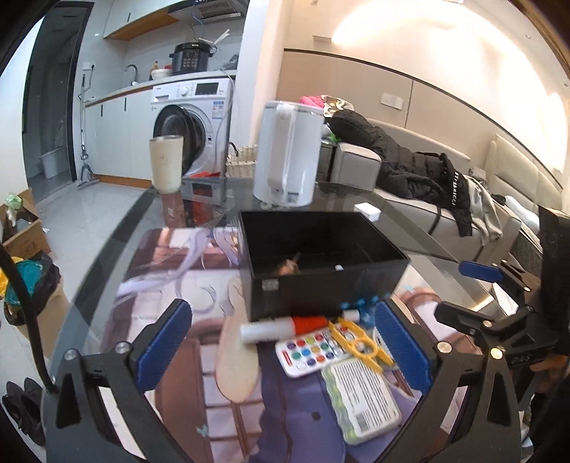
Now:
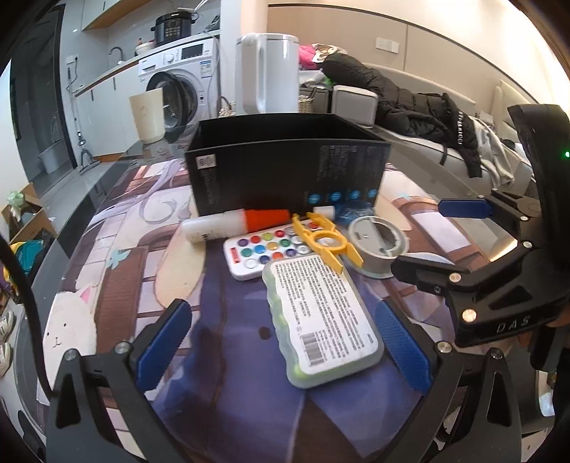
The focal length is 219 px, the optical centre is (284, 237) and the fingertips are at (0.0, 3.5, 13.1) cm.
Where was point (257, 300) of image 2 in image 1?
[308, 393]
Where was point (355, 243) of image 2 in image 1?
[381, 346]
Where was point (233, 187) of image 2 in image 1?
[284, 300]
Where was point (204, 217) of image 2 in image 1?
[259, 323]
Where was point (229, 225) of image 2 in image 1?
[283, 333]
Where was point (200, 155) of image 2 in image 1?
[266, 279]
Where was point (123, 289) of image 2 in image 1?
[183, 381]
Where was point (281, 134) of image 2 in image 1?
[314, 234]
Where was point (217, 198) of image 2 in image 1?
[272, 310]
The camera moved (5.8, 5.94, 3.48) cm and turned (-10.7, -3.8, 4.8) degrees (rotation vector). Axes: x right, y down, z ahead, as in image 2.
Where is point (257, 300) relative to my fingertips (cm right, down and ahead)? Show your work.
Match in image 1: (308, 393)
Lens distortion: too large to triangulate
Estimated depth ≈ 13.5 cm
Right of the camera = (x - centre x) * depth / focal length = (257 - 284) * 13.5 / 219 = -1.7 cm
Down from the camera = (y - centre y) * depth / focal length = (300 - 237) * 13.5 / 219 = 3.9 cm
Offset = (right, down, depth) - fingertips = (-1.7, 3.9, 13.5) - (0.0, 3.5, 13.1) = (-1.7, 0.4, 0.4) cm
Would the fingertips close on that exact spot? yes
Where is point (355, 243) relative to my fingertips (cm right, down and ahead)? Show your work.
Match in image 1: (381, 346)
Lens distortion: too large to triangulate
Estimated depth ≈ 15.1 cm
Right of the camera ≈ 5.1 cm
Down from the camera ≈ 0.4 cm
Offset = (right, down, depth) - fingertips = (5.1, 0.4, 15.1) - (0.0, 3.5, 13.1) = (5.1, -3.1, 2.0) cm
Would the fingertips close on that exact spot? no
